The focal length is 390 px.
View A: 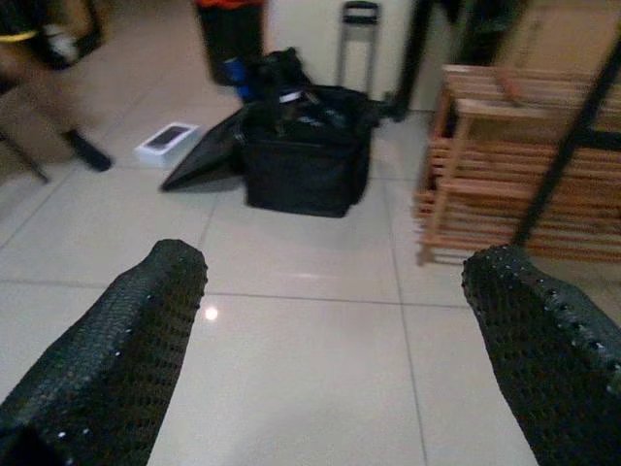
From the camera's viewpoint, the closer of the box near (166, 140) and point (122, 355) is point (122, 355).
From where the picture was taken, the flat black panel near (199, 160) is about 117.1 centimeters away.
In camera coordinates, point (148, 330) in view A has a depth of 6.8 centimeters.
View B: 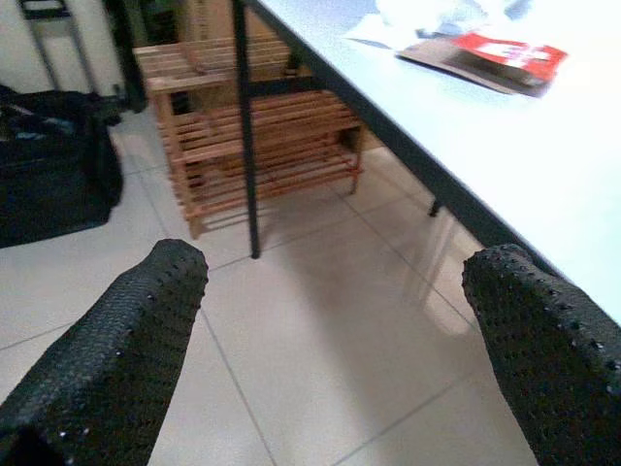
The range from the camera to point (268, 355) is 83.4 centimeters.
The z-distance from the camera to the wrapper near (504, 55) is 24.7 centimeters.
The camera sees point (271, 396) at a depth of 77.7 centimeters.
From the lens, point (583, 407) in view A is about 6.1 centimeters away.
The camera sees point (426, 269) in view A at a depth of 97.8 centimeters.
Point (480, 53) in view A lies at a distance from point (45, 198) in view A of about 124.8 centimeters.
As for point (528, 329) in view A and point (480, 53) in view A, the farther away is point (480, 53) in view A.
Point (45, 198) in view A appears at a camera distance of 116.2 centimeters.
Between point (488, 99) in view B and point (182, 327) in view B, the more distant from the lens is point (488, 99) in view B.
